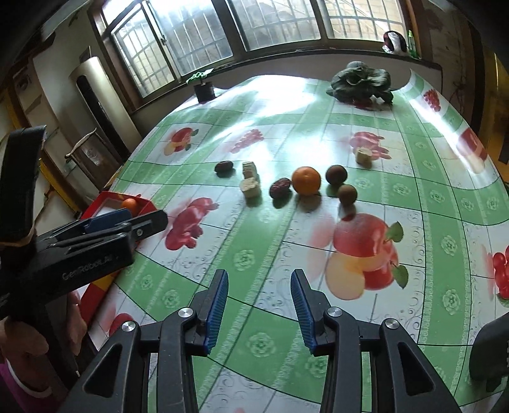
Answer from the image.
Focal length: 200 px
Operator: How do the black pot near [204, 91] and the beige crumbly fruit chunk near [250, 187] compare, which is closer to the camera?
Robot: The beige crumbly fruit chunk
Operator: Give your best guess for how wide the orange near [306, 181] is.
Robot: 3.2 cm
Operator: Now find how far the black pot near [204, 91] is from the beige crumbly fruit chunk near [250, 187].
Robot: 46.2 cm
